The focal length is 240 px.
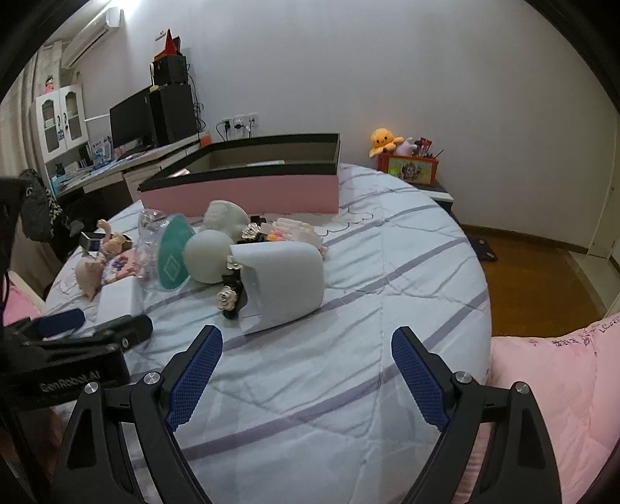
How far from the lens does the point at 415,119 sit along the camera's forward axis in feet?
3.51

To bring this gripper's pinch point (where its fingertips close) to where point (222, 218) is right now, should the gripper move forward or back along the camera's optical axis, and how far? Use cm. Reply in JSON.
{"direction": "forward", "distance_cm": 4.6}

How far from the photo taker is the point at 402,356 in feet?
0.32

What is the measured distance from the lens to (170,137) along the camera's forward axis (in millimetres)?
1024

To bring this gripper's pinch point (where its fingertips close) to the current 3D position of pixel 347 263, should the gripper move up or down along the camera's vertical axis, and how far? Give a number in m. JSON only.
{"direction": "up", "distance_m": 0.039}

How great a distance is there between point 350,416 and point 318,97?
1.41m

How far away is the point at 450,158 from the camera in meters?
1.16

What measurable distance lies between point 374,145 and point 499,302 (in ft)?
3.50

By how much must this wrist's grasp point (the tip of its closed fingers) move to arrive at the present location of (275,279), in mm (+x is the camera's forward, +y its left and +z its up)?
(-7, 16, 30)

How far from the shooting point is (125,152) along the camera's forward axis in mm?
1309

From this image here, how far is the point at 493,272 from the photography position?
3.616 ft

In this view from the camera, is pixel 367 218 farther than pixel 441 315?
Yes

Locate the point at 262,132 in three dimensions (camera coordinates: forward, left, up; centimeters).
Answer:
(125.9, 25.8, 79.9)

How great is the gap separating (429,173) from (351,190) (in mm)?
1052

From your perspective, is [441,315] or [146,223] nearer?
[441,315]

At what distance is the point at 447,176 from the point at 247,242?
151.9cm

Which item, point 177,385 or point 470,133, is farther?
point 470,133

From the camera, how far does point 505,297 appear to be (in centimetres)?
94.8

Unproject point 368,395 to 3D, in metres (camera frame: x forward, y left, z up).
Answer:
(0.102, -0.031, -0.063)

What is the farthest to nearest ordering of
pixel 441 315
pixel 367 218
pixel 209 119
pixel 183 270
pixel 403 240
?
pixel 209 119, pixel 367 218, pixel 403 240, pixel 183 270, pixel 441 315

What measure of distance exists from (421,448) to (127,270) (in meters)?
0.24

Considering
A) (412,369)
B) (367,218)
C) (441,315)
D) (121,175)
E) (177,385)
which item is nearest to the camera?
(177,385)

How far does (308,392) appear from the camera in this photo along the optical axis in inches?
4.17

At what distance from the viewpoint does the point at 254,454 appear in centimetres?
8.0

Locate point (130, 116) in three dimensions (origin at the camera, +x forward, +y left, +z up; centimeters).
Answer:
(105.9, 119.5, 102.4)

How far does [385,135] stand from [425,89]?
427 millimetres

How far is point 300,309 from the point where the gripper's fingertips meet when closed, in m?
0.01
